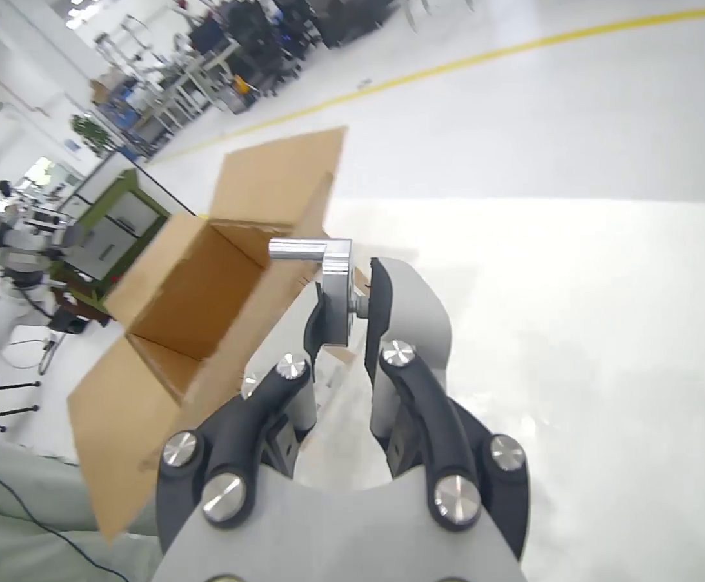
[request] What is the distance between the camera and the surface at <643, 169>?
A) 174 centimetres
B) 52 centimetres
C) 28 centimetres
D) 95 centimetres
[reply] D)
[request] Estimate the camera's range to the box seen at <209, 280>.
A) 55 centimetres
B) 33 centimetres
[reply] A)
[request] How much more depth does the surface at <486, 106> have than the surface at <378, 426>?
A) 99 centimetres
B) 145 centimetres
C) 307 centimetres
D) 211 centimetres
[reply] B)
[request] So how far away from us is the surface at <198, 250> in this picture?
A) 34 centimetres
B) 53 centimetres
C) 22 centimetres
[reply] B)
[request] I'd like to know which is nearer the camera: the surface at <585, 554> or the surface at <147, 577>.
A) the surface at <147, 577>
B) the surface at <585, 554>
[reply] B)
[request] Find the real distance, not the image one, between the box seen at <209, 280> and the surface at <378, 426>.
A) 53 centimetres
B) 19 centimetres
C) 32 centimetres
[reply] A)
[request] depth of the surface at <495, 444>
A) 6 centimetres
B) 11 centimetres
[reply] A)
